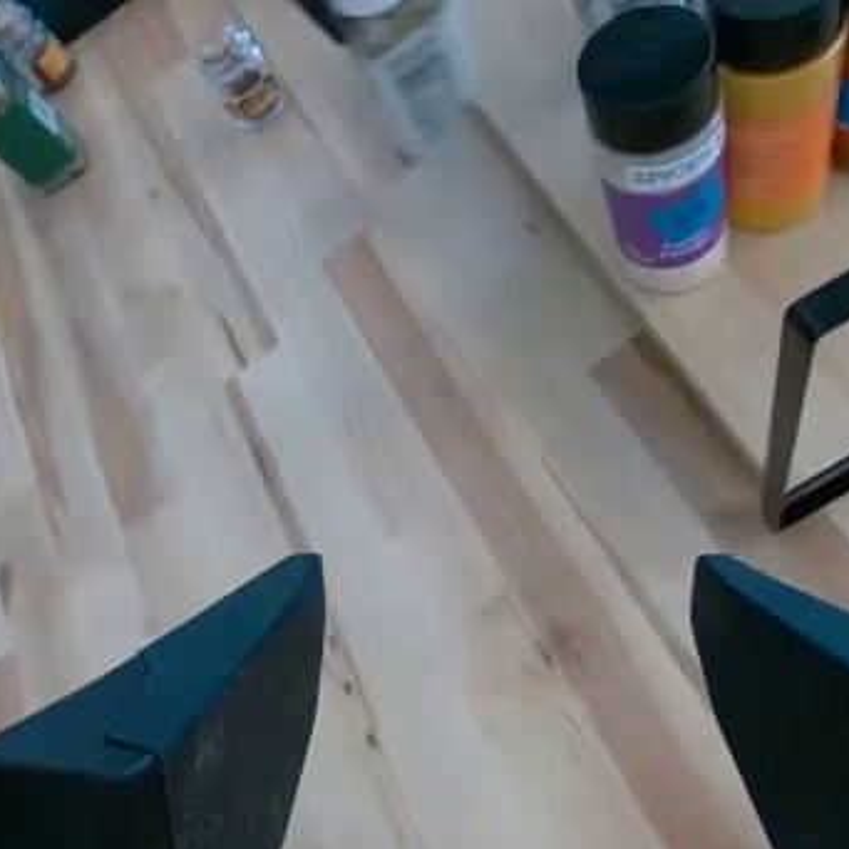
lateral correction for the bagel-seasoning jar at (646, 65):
right
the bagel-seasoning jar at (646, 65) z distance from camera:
25.5 centimeters
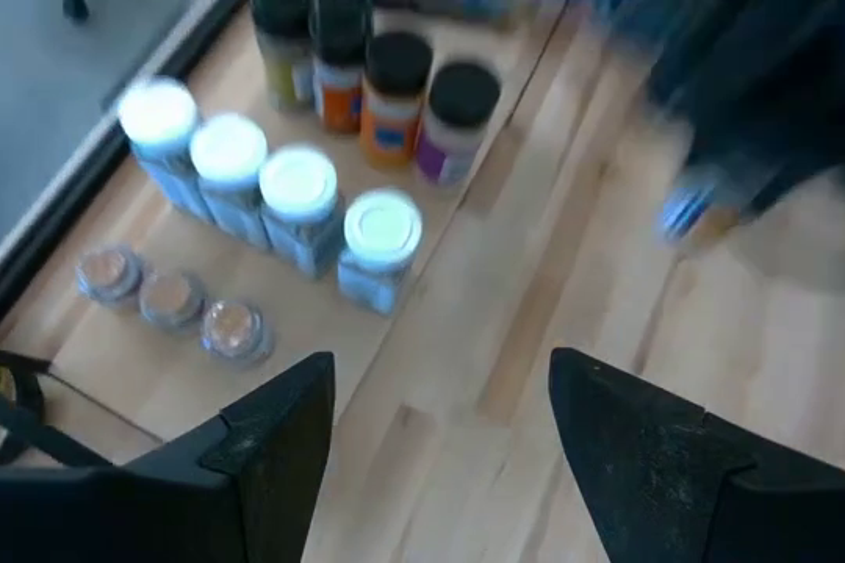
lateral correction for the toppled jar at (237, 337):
left
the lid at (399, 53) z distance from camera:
32.0 centimeters
